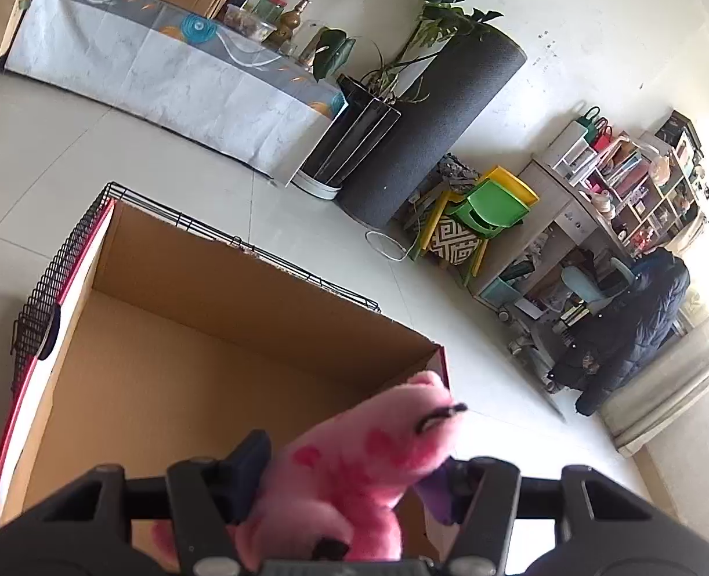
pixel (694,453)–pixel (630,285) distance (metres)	1.3
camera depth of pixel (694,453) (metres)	1.8
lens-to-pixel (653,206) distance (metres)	2.1
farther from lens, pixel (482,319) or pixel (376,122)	pixel (482,319)
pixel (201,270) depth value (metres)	0.3
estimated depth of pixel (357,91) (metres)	1.4
